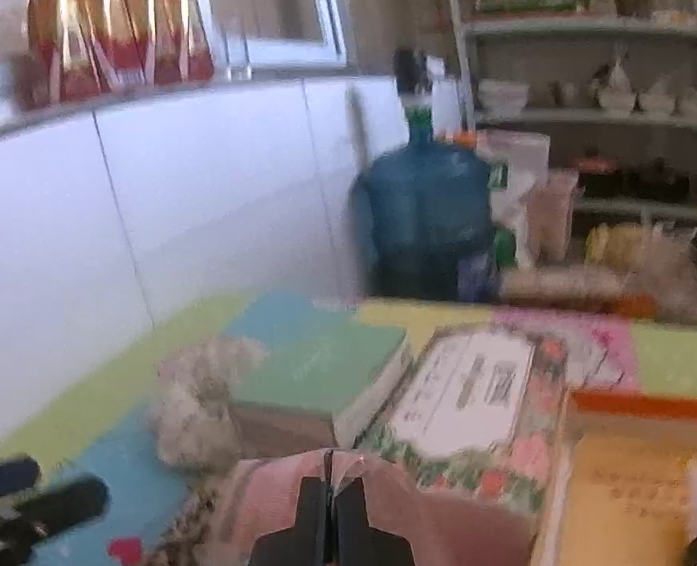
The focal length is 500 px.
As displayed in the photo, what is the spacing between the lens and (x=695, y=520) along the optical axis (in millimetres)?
149

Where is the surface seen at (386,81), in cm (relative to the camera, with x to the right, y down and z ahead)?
(9.5, -50.6, 116.3)

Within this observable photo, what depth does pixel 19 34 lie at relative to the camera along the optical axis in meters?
0.44

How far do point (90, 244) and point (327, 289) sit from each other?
50.1 cm

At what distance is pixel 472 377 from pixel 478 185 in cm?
77.5

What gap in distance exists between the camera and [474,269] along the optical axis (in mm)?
962

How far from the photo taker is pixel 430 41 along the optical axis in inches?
71.05

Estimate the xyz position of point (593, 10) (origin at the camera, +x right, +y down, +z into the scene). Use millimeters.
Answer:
(969, -1141, 1602)

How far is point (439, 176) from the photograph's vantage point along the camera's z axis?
92.4 cm

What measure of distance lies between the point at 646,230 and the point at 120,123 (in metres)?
1.06

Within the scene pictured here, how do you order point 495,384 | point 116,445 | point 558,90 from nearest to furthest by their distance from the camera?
point 495,384 → point 116,445 → point 558,90

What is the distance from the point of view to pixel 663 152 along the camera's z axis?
1.70m

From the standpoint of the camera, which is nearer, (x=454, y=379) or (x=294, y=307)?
(x=454, y=379)

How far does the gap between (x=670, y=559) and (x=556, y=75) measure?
2071 mm

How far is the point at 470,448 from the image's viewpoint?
185 mm

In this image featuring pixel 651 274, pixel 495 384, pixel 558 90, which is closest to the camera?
pixel 495 384

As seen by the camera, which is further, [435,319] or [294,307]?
[294,307]

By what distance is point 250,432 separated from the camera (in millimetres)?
237

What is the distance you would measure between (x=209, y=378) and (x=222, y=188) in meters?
0.41

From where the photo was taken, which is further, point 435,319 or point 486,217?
point 486,217

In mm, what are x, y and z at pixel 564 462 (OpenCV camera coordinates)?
(115, 90, 231)

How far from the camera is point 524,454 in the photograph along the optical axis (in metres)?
0.18

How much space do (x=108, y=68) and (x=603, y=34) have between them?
1.83 meters
